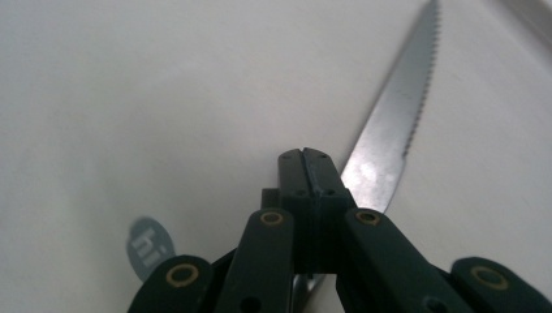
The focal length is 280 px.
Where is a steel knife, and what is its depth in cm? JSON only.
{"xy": [383, 148], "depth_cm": 10.8}
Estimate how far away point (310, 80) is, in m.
0.12
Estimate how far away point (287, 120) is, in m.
0.11
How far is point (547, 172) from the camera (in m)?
0.10
